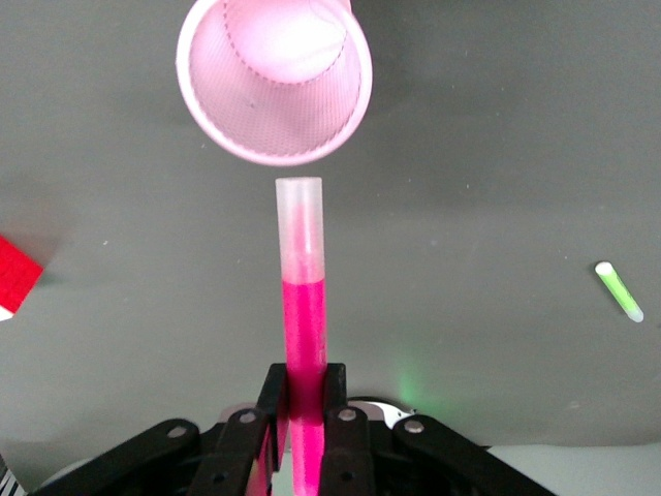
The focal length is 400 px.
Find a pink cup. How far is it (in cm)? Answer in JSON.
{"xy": [274, 72], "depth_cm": 27.1}
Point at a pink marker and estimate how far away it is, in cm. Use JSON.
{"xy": [300, 193], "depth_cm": 13.3}
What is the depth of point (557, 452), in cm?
83.9
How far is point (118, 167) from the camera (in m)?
0.331
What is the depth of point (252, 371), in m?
0.577
